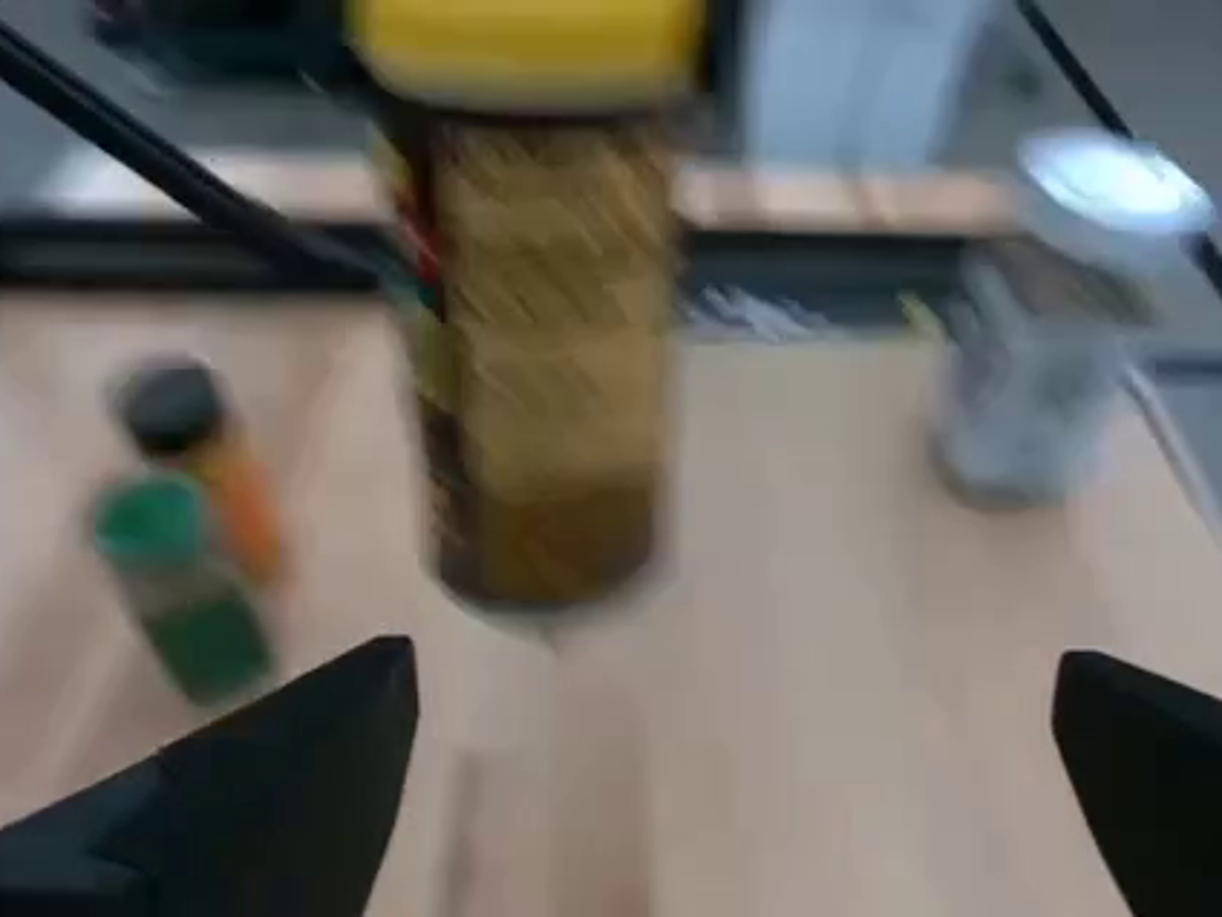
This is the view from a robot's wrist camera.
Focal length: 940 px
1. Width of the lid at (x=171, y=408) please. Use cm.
That'd be about 4.0 cm.
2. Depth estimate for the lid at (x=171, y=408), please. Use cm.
I'd say 38.9 cm.
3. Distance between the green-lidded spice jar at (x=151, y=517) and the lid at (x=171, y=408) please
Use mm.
About 58 mm, straight-line.
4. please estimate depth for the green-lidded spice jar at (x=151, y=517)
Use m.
Around 0.355 m.
